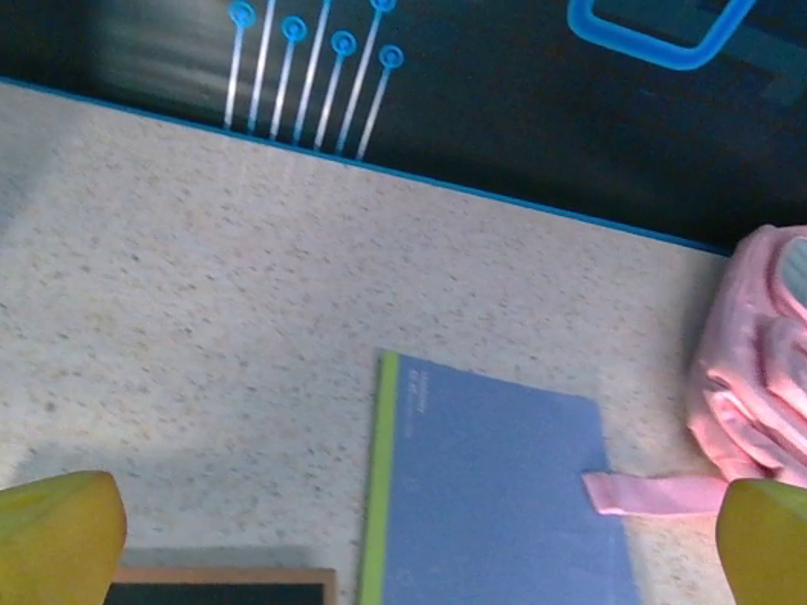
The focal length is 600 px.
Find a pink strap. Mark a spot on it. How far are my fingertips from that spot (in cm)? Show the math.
Where the fingertips would meet: pixel (418, 509), depth ~ 9.3 cm
Pink strap: pixel (616, 493), depth ~ 35.3 cm
Ahead = object depth - fingertip depth = 35.3 - 9.3 = 26.0 cm
Right of the fingertips ~ 12.1 cm
Down from the fingertips ~ 8.7 cm
Total distance = sqrt(ahead**2 + right**2 + down**2) = sqrt(26.0**2 + 12.1**2 + 8.7**2) = 30.0 cm
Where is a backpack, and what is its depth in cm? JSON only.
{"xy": [793, 386], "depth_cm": 37.0}
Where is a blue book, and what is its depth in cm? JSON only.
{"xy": [493, 559], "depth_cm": 30.5}
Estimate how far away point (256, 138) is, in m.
0.48
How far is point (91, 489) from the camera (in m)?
0.09
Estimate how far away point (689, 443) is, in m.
0.41
